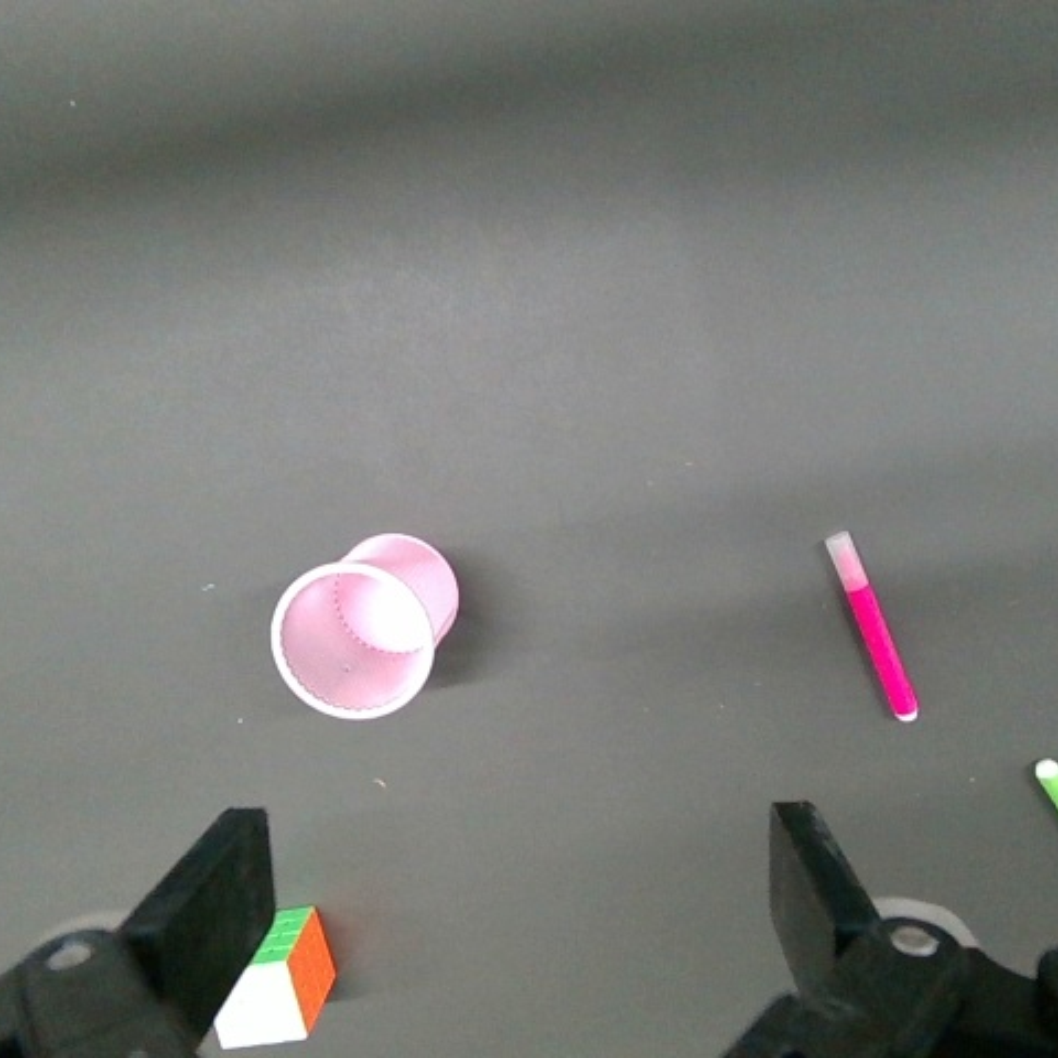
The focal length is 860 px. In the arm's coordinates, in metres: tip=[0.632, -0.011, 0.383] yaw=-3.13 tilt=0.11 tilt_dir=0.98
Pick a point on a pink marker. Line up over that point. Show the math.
Pink marker: pixel (902, 695)
Spot straight below the gripper: (598, 529)
Gap right in the image: about 0.192 m
Gap up in the image: about -0.106 m
Image right, in the arm's axes = (cos(yaw), sin(yaw)) = (cos(-3.13), sin(-3.13)) = (-1.000, -0.012)
Image up, in the arm's axes = (-sin(yaw), cos(yaw)) = (0.012, -1.000)
Move = gap right * image right + gap up * image up = 0.192 * (-1.000, -0.012) + (-0.106) * (0.012, -1.000) = (-0.193, 0.104) m
Goal = tip + move = (0.632, -0.011) + (-0.193, 0.104) = (0.439, 0.093) m
Length of the move = sqrt((-0.193)^2 + 0.104^2) = 0.219 m
Lined up to begin with (within 0.02 m)? 0.219 >= 0.02, so no
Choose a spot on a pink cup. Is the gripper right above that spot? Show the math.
Pink cup: pixel (362, 622)
Spot straight below the gripper: (598, 529)
Gap right in the image: about -0.147 m
Gap up in the image: about -0.052 m
Image right, in the arm's axes = (cos(yaw), sin(yaw)) = (cos(-3.13), sin(-3.13)) = (-1.000, -0.012)
Image up, in the arm's axes = (-sin(yaw), cos(yaw)) = (0.012, -1.000)
Move = gap right * image right + gap up * image up = -0.147 * (-1.000, -0.012) + (-0.052) * (0.012, -1.000) = (0.146, 0.054) m
Goal = tip + move = (0.632, -0.011) + (0.146, 0.054) = (0.778, 0.043) m
Length of the move = sqrt(0.146^2 + 0.054^2) = 0.156 m
Lined up (within 0.02 m)? 0.156 >= 0.02, so no
